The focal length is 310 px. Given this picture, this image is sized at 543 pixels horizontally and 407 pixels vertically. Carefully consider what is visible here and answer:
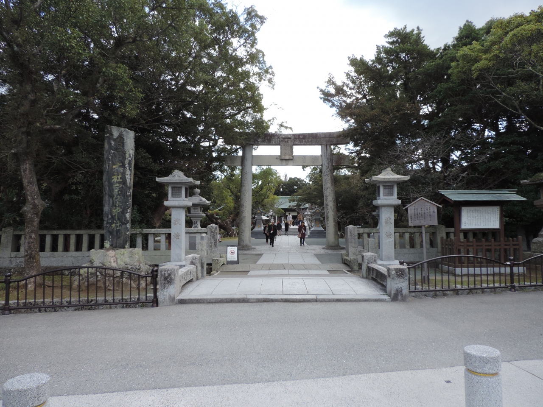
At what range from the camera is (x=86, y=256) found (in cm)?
1019

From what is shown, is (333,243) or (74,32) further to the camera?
(333,243)

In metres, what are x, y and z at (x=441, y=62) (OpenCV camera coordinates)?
(7.08, -5.87, 12.76)

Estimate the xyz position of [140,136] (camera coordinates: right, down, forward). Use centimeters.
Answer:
(-493, -251, 1153)

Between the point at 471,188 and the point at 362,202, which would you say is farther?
the point at 362,202

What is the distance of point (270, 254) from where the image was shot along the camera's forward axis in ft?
47.2

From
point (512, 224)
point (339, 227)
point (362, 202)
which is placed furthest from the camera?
point (339, 227)

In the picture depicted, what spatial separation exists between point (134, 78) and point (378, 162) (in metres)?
10.1

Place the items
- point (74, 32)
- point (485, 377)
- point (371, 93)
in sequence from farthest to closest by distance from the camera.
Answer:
point (371, 93) → point (74, 32) → point (485, 377)

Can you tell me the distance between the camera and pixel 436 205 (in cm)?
862

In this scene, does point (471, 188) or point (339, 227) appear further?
point (339, 227)

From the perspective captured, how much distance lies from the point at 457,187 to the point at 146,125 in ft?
40.1

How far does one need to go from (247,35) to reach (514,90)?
10396mm

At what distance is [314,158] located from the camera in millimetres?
17625

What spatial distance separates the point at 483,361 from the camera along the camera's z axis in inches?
83.1

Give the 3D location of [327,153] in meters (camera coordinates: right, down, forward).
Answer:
(3.12, -2.82, 17.16)

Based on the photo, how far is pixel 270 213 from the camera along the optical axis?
3453cm

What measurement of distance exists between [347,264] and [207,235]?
194 inches

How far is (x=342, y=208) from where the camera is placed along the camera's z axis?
2225 cm

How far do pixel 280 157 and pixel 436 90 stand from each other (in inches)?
319

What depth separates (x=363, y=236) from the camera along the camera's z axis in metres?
11.1

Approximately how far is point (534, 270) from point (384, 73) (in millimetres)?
10149

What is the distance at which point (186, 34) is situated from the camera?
32.0 feet
